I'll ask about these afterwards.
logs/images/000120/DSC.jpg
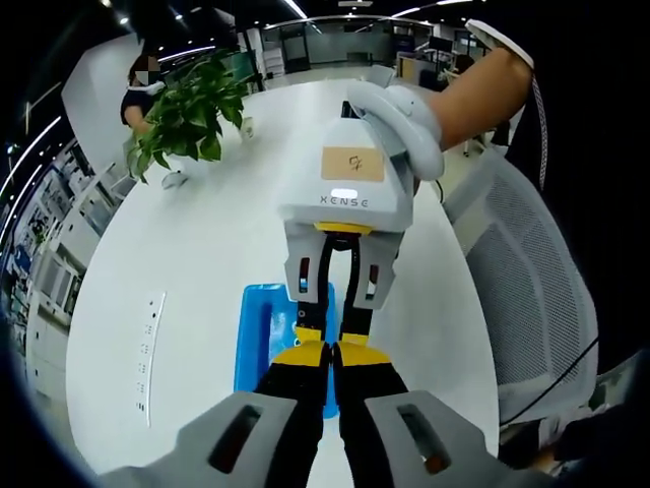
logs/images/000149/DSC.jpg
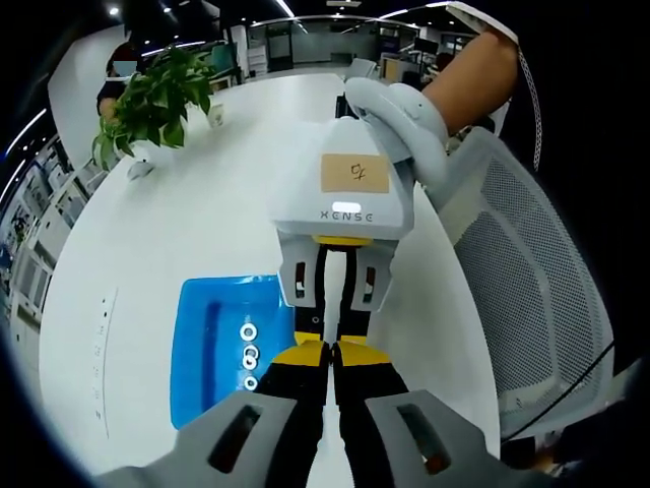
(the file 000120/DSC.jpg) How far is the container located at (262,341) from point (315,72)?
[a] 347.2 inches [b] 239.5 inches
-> [b]
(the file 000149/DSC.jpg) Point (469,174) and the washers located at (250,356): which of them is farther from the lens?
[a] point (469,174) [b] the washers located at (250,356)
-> [a]
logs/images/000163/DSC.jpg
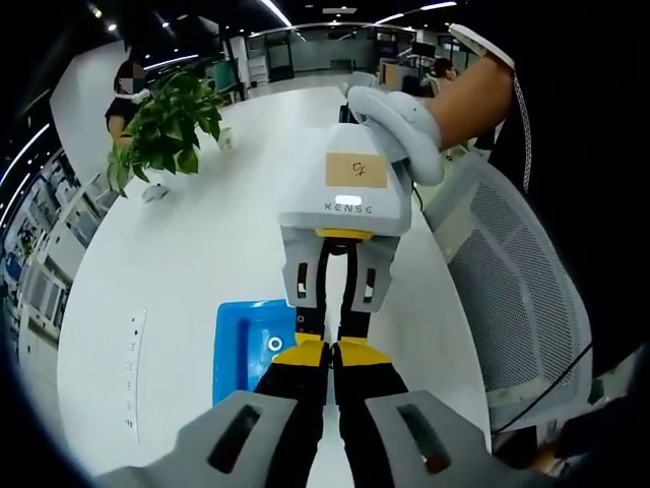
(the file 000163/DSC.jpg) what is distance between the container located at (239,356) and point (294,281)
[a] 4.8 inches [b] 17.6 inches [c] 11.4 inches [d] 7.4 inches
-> [d]
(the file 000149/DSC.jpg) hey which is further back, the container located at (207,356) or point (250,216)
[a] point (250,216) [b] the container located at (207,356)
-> [a]
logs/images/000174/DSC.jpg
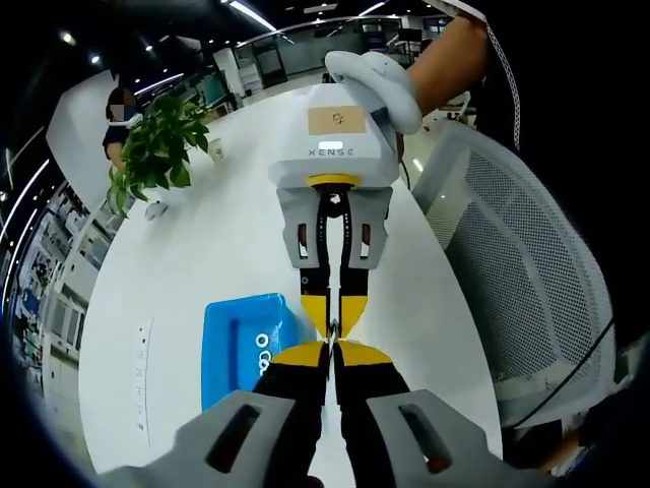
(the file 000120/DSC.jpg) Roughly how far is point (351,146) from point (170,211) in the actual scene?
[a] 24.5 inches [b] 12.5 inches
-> [a]
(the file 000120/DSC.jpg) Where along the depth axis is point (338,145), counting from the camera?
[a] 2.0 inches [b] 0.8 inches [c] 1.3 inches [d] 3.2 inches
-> [d]
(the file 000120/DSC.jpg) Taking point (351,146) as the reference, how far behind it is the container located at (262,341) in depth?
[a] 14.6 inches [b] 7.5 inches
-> [b]
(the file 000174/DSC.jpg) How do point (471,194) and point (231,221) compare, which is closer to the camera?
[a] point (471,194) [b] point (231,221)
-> [a]
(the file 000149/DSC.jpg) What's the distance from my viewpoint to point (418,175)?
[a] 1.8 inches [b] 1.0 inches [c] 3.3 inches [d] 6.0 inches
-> [c]
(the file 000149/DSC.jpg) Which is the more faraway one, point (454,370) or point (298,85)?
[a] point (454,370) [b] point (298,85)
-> [b]
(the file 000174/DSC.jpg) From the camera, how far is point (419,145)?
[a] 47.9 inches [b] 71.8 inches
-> [b]
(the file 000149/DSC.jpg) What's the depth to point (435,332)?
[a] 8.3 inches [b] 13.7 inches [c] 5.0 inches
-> [a]
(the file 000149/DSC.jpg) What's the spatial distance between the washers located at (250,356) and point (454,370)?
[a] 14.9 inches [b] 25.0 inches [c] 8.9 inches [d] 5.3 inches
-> [c]
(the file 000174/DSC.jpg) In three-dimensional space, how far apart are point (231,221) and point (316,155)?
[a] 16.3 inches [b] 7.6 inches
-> [a]
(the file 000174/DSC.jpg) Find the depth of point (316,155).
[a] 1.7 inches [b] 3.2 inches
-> [b]
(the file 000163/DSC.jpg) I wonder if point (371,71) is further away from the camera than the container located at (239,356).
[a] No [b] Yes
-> [b]
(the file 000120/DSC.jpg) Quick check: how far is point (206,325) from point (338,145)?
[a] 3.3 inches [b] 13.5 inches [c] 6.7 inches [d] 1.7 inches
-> [b]
